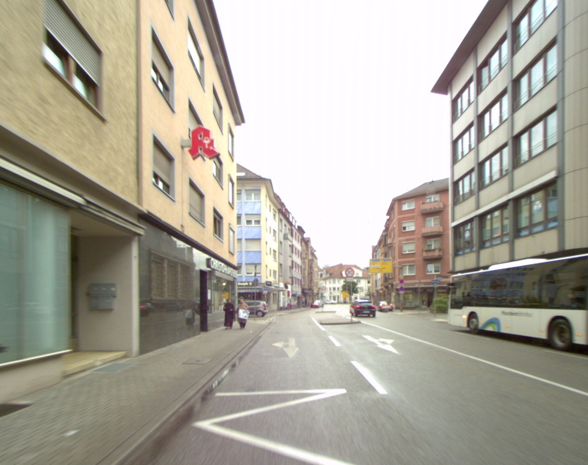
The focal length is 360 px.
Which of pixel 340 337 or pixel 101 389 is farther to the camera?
pixel 340 337

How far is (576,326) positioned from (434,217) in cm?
4326

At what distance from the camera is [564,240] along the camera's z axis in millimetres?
15661

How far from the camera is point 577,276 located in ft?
41.0

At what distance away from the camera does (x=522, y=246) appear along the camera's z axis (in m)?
18.5

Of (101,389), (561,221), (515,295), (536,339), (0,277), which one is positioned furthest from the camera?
(561,221)

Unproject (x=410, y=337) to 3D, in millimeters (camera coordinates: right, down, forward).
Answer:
(4665, 4220, 13853)

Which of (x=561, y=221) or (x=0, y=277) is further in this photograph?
(x=561, y=221)

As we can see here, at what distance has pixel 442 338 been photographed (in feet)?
45.0

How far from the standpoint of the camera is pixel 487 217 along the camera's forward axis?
75.7ft

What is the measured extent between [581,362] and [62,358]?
38.8ft

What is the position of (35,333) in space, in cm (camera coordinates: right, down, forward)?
(-419, 163, 552)

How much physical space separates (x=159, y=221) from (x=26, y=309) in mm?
5653

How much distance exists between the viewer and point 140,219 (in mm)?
9618

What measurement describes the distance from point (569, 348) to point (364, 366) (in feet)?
20.8

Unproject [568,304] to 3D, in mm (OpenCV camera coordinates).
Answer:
(7932, 2111, 10150)

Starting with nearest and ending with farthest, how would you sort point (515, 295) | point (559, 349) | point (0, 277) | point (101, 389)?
point (0, 277)
point (101, 389)
point (559, 349)
point (515, 295)

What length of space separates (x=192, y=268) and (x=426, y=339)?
943 centimetres

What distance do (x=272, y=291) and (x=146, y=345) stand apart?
34.7 meters

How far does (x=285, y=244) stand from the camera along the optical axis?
55455 mm

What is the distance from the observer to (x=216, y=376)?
7.21 metres

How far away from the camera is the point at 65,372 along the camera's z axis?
664 centimetres
